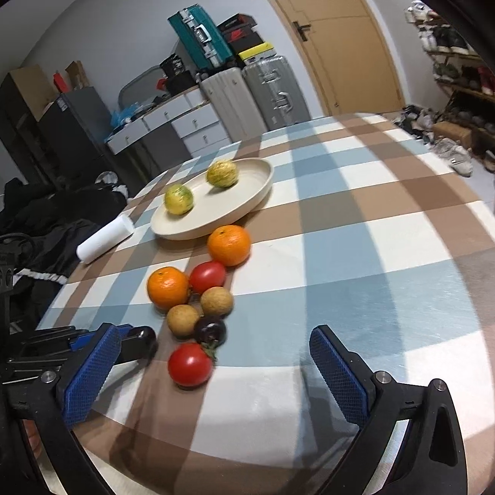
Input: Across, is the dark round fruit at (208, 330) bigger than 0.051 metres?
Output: No.
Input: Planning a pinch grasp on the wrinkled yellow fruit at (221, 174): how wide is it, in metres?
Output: 0.05
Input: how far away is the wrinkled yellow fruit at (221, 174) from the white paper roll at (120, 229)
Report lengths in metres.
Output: 0.21
